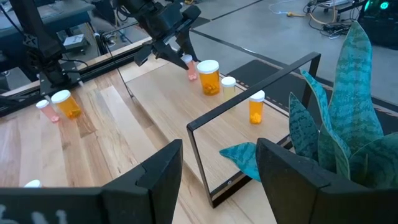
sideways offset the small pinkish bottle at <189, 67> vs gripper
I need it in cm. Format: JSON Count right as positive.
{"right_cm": -4.0}

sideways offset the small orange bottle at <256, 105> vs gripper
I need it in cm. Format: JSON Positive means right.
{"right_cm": 8.3}

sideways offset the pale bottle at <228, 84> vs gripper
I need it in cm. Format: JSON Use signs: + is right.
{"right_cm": 3.9}

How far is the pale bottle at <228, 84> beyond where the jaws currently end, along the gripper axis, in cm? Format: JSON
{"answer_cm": 27.9}

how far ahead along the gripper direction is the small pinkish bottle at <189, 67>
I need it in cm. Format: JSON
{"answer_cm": 40.3}

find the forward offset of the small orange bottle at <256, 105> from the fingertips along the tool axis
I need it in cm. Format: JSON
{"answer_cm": 23.3}

